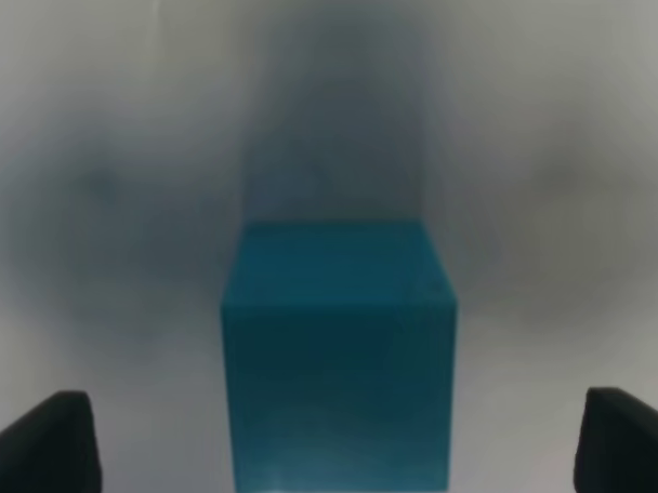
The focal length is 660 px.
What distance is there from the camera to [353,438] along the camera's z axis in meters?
0.129

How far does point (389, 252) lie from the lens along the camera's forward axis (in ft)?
0.482

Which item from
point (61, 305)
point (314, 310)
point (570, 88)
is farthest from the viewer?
point (61, 305)

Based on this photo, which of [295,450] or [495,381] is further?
[495,381]

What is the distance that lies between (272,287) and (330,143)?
4.4 centimetres

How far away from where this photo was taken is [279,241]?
0.508ft

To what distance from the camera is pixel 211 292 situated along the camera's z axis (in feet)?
0.557

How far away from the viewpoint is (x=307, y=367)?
12.3cm

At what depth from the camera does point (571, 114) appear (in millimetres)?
152

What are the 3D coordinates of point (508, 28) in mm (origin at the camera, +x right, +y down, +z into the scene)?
(39, -48, 145)

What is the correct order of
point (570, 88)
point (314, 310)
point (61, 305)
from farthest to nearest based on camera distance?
point (61, 305) > point (570, 88) > point (314, 310)

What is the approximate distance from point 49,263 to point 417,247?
0.303 feet

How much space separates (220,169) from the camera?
0.517 ft

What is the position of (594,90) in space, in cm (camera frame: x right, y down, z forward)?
(6.0, -3.5, 15.0)

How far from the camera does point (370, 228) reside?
6.35 inches

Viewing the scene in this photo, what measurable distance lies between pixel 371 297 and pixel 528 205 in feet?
0.192

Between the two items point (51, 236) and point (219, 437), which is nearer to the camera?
point (51, 236)

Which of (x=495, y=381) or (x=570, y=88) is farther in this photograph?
(x=495, y=381)

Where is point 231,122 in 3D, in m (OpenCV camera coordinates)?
(-0.023, -0.029, 0.153)

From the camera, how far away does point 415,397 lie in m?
0.126

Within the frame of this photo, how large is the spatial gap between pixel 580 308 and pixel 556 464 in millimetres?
49

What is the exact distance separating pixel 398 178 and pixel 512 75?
34mm
